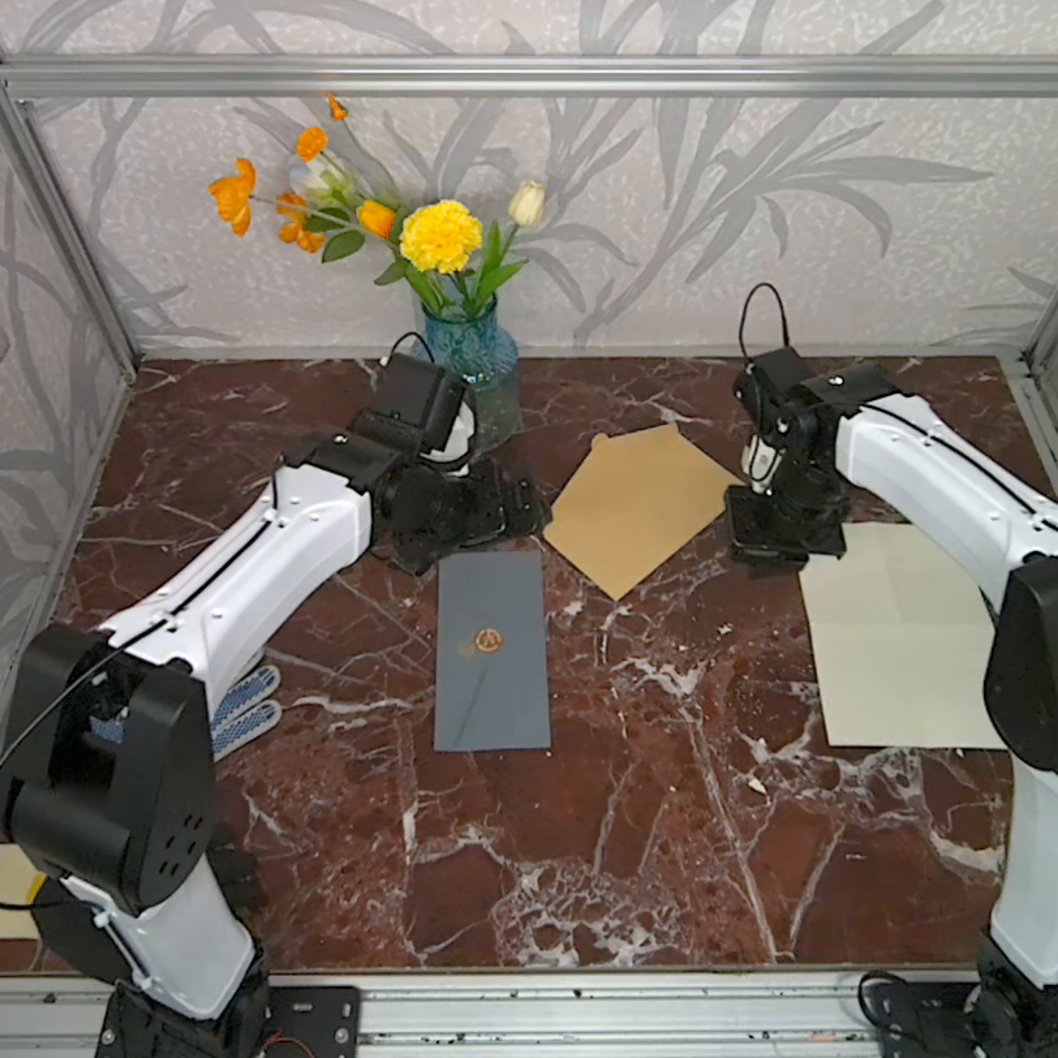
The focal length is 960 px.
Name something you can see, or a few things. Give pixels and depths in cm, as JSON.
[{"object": "yellow orange flower bouquet", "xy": [326, 200], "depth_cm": 102.9}]
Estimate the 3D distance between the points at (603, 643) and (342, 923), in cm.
34.8
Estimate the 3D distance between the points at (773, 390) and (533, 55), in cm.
43.9
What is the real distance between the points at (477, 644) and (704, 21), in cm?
66.1
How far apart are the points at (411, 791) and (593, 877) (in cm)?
18.0
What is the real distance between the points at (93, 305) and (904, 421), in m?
0.95
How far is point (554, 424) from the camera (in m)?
1.16
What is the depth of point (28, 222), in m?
1.06
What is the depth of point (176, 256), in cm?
116.0
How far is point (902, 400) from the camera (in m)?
0.68
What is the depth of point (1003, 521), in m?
0.57
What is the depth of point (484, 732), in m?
0.91
